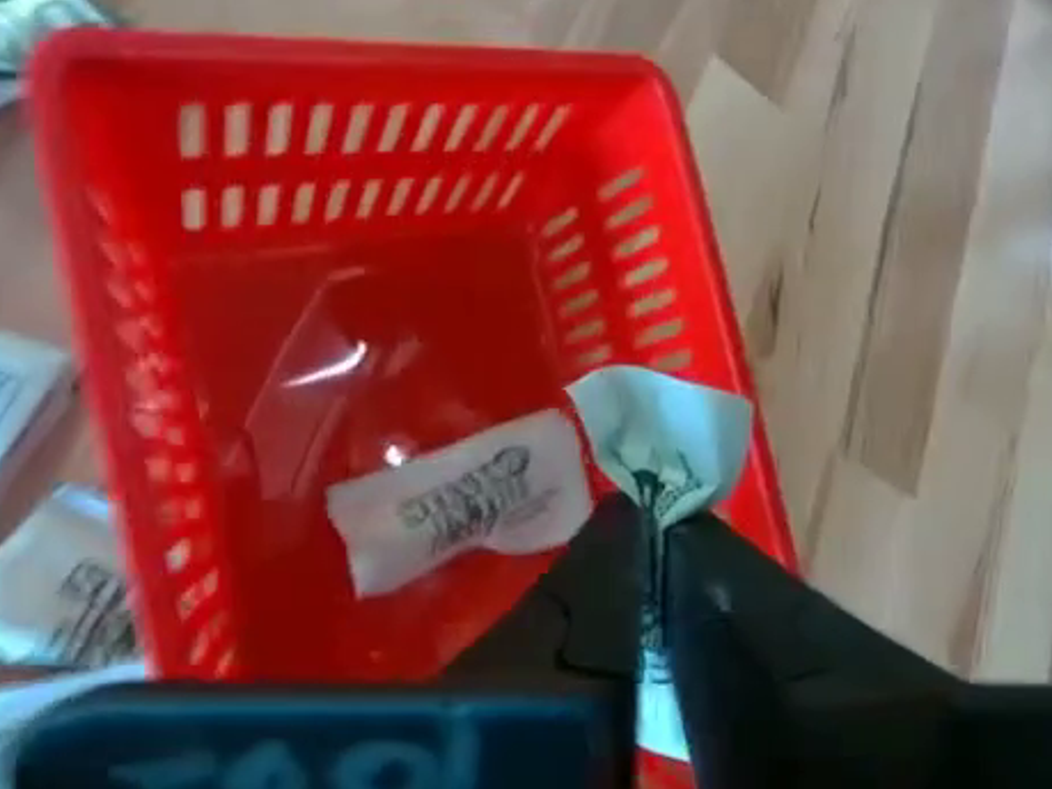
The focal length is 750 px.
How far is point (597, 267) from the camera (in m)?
0.179
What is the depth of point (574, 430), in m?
0.188
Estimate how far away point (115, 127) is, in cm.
11.5
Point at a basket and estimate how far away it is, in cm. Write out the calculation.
Location: (267, 166)
Endpoints: (88, 388), (715, 253)
Apparent span = √((715 - 88)² + (388 - 253)²) = 641 px
True span ≈ 11.1 cm
Distance = focal length × true span / apparent span = 750 × 11.1 / 641 = 13.0 cm
